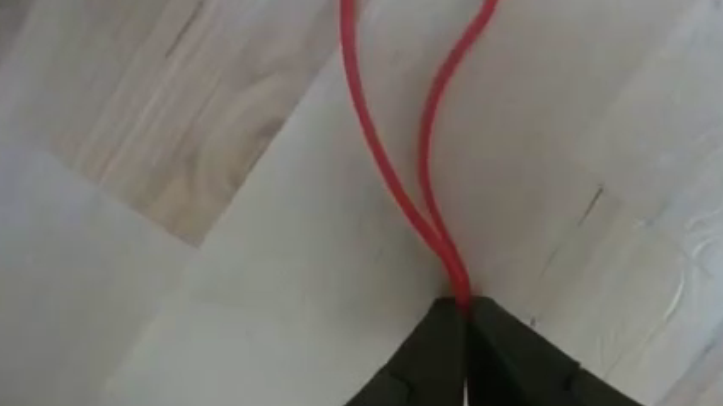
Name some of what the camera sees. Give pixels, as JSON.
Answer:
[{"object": "red rubber band", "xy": [415, 84]}]

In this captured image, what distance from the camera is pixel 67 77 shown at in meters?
0.10

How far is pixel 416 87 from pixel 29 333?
0.09 m

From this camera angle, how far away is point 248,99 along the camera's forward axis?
0.314 feet

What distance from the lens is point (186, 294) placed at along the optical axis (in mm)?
107

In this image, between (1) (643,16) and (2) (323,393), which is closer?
(1) (643,16)

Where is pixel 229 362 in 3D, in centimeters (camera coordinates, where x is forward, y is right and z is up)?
(11.0, -2.6, -3.1)

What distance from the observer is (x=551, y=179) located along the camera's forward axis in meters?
0.10

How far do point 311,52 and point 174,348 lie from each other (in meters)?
0.06

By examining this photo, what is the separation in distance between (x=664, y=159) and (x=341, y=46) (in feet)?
0.20

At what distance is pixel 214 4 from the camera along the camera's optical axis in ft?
0.30

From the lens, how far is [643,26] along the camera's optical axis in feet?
0.29

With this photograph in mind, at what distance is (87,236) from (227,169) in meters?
0.03

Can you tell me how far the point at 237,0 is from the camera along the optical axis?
9.1cm

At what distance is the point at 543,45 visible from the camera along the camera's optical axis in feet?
0.30

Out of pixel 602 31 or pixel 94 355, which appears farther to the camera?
pixel 94 355

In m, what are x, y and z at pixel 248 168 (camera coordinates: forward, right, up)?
(0.099, -0.020, 0.006)
